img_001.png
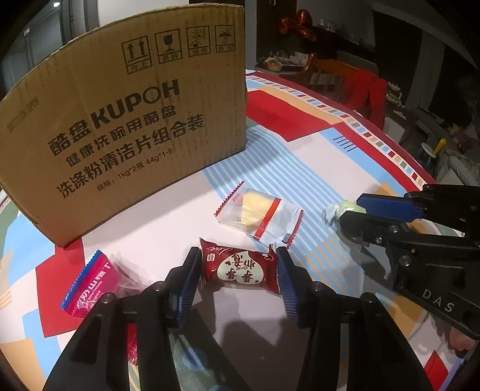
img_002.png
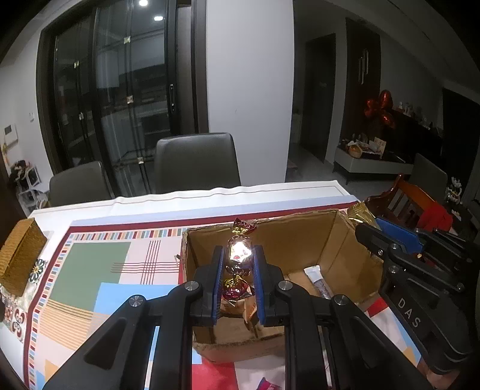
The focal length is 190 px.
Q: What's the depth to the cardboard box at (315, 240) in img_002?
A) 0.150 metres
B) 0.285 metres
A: B
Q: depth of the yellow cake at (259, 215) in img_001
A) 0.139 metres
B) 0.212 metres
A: A
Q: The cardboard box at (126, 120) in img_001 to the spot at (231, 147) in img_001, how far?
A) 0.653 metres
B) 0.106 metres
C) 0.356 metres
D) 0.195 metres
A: B
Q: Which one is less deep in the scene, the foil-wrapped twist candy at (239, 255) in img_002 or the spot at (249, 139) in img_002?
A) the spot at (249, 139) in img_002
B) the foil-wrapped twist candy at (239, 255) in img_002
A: B
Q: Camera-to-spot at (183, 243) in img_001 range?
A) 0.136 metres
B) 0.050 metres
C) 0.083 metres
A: A
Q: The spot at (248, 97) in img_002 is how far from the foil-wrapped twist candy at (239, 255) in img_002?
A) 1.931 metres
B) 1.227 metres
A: B
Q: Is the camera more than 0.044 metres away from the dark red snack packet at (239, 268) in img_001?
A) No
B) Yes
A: B
